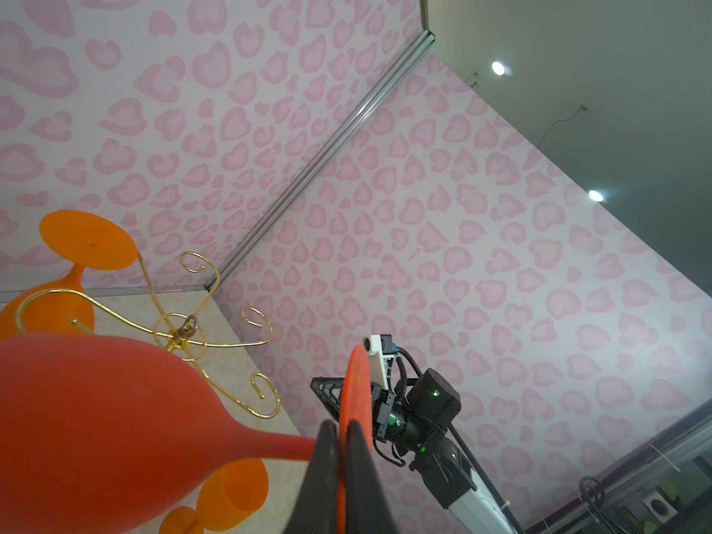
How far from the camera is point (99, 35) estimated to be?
1.199ft

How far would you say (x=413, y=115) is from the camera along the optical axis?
0.84 meters

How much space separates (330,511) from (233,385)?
2.613 ft

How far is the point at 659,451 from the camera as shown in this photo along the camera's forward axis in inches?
26.18

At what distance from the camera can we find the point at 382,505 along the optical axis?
62mm

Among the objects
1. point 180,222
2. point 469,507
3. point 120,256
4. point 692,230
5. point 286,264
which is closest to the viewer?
point 120,256

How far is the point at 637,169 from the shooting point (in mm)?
2155

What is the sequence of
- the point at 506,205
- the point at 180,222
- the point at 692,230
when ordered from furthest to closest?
the point at 692,230
the point at 506,205
the point at 180,222

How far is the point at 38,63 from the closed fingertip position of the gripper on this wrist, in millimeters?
534

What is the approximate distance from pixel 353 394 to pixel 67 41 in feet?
1.72

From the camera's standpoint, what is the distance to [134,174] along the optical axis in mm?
524

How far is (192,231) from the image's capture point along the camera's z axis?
2.425ft

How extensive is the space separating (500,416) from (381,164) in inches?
27.33

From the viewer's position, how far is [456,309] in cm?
80.7

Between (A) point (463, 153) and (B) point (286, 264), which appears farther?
(B) point (286, 264)

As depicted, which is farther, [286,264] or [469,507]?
[286,264]

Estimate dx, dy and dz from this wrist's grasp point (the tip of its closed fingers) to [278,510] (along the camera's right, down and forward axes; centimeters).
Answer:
(-15.8, 43.1, 53.1)

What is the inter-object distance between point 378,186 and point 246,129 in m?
0.38

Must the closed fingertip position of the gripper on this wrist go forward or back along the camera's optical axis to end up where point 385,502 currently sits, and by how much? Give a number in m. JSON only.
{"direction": "back", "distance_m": 0.030}

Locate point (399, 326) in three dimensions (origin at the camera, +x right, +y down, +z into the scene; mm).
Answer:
(119, 156, 841)

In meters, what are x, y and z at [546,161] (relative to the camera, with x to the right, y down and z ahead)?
(0.466, -0.243, 0.764)

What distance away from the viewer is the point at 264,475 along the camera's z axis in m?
0.46

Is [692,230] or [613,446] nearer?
[613,446]

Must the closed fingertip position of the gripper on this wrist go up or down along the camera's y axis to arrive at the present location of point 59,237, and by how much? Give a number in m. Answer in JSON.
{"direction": "up", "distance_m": 0.075}

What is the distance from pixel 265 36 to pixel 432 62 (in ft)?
1.61

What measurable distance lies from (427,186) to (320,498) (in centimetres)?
83.3

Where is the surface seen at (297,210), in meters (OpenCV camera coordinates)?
(-0.186, -0.165, 0.921)
